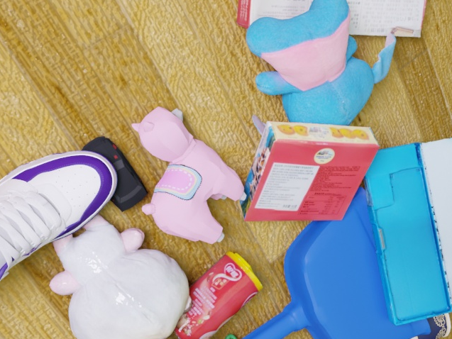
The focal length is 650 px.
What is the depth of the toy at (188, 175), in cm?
76.4
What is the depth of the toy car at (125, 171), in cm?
74.2
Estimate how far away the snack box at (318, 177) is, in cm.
83.1
